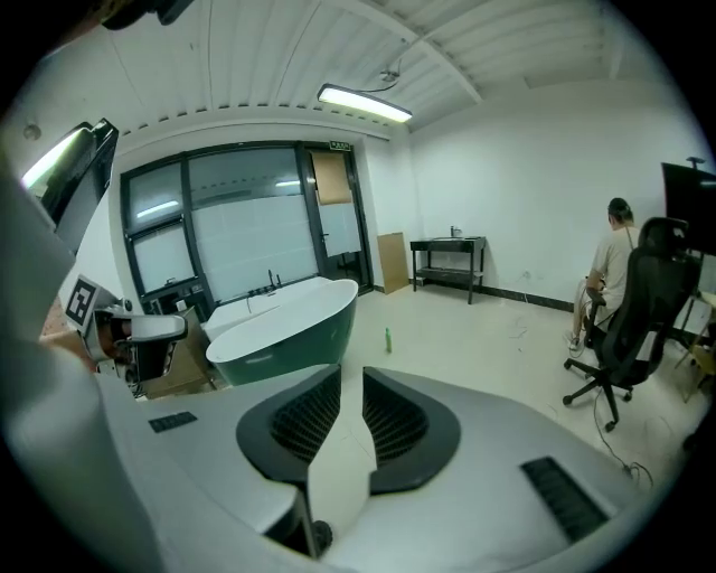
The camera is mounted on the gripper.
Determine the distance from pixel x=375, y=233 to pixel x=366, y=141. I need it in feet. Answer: Roughly 4.9 feet.
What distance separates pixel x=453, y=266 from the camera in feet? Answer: Roughly 7.8 feet.
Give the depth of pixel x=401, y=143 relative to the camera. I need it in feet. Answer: Roughly 7.4 feet.
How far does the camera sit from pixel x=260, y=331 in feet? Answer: Roughly 4.4 feet.
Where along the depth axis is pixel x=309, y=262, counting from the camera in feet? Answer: Roughly 8.0 feet.
